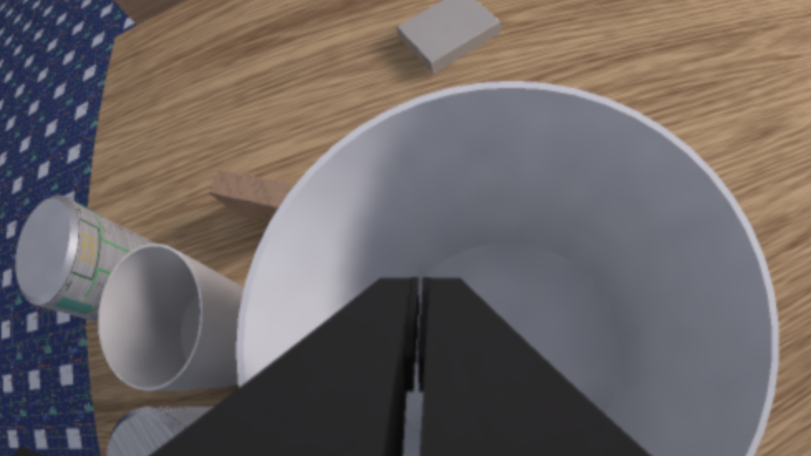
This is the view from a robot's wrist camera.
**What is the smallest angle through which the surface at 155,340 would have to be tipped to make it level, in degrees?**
86 deg

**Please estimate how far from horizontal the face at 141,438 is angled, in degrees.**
0 deg

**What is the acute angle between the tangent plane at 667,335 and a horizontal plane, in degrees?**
84 deg

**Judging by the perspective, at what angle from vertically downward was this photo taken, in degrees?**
21 deg

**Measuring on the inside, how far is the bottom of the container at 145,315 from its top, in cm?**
8.1cm

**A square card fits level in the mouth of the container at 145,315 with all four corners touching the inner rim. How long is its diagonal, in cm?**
8.3cm

